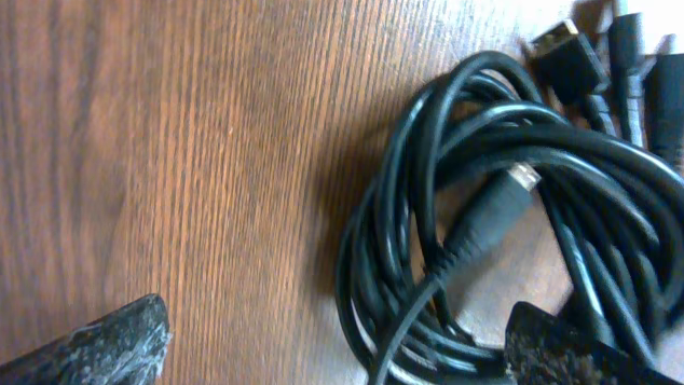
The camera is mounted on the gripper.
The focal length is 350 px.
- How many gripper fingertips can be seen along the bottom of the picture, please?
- There are two gripper fingertips visible.
- Which one is deeper in the image, point (486,238) or point (319,184)?
- point (319,184)
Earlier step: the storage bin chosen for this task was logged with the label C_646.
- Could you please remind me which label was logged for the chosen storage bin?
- The label was C_646.
- For the log: distance between the plugs near (586,53) and point (111,72)?
- 15.1 cm
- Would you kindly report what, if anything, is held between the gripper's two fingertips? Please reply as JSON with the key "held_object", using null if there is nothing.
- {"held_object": null}
- Estimate the distance that separates point (319,184) and point (486,238).
- 5.7 cm
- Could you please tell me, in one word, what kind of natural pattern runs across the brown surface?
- Woodgrain
